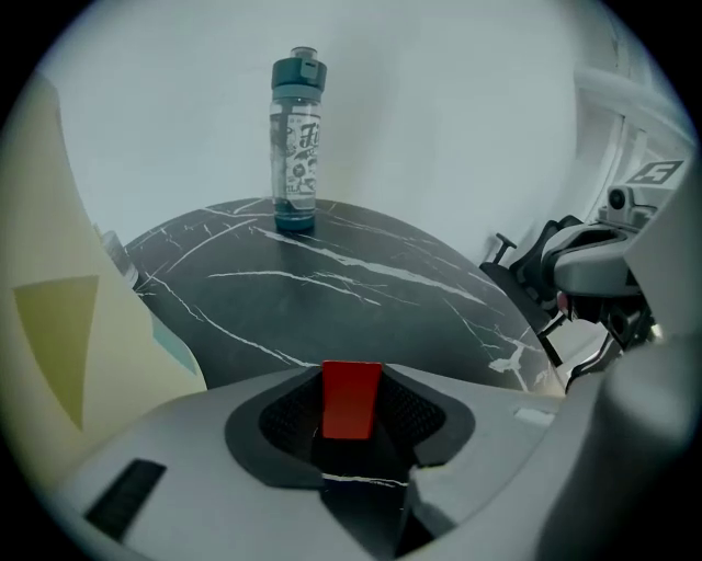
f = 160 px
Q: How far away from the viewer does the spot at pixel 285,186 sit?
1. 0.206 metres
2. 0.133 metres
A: 1. 0.206 metres
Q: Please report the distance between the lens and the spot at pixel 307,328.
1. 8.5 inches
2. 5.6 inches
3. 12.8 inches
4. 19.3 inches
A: 2. 5.6 inches
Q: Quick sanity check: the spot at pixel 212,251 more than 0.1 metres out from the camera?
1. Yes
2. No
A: 1. Yes
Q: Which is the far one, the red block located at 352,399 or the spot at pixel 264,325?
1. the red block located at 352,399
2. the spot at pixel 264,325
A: 2. the spot at pixel 264,325
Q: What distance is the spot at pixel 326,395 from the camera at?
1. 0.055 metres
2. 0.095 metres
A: 2. 0.095 metres
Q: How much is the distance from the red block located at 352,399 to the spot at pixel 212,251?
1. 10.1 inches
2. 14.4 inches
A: 1. 10.1 inches
